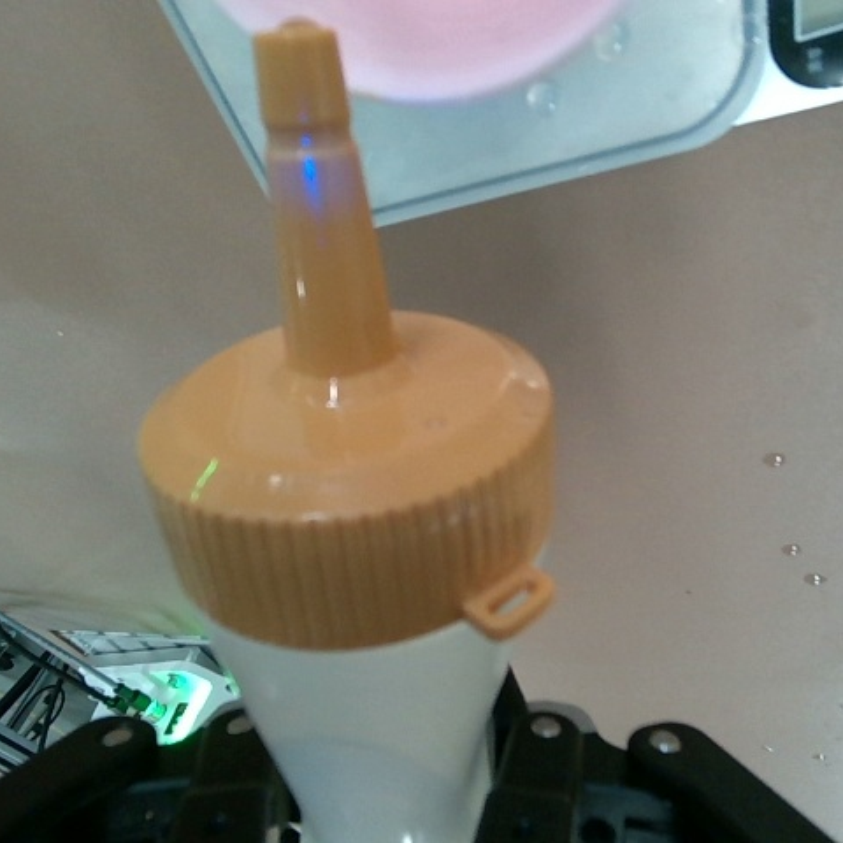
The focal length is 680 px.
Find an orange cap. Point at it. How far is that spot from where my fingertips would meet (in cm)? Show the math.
Where the fingertips would meet: pixel (416, 671), depth: about 16.4 cm
Orange cap: pixel (348, 466), depth: about 7.3 cm
Ahead = object depth - fingertip depth = 7.3 - 16.4 = -9.1 cm
Right of the fingertips: about -0.1 cm
Down from the fingertips: about -5.5 cm
Total distance = sqrt(ahead^2 + right^2 + down^2) = sqrt((-9.1)^2 + (-0.1)^2 + (-5.5)^2) = 10.6 cm
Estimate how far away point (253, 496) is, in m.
0.07
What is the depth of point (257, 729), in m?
0.10
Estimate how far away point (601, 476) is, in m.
0.33
